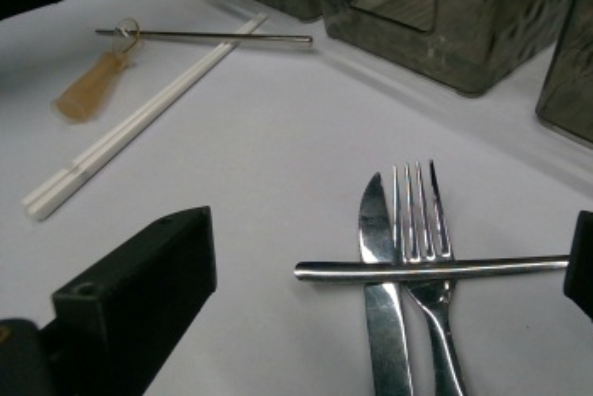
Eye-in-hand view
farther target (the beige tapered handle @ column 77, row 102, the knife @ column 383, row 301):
beige tapered handle
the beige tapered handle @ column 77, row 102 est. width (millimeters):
20
